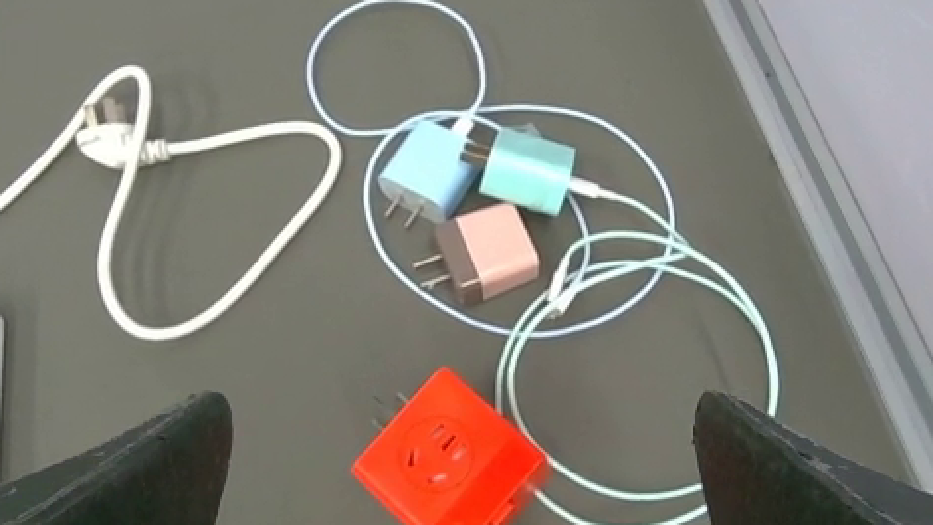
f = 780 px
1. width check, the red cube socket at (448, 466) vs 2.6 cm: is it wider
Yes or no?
Yes
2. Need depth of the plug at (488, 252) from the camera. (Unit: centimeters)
39.1 cm
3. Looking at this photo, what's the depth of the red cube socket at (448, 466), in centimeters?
31.7 cm
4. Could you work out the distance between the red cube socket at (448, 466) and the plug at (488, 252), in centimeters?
11.9 cm
